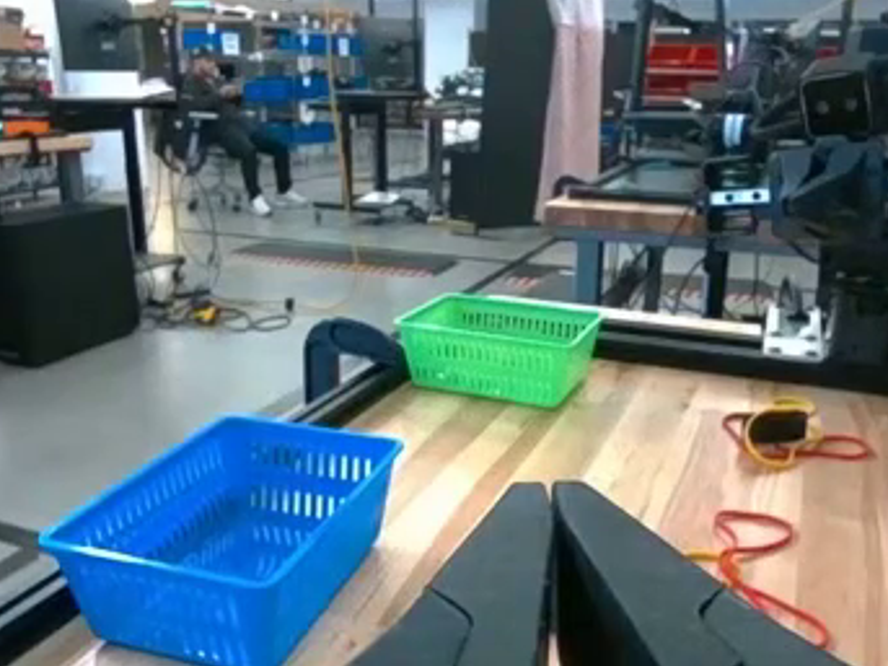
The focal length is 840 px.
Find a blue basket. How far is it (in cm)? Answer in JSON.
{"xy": [270, 540], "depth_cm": 46.5}
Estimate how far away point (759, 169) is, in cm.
60.6
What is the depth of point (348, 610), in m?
0.406
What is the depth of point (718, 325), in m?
0.829
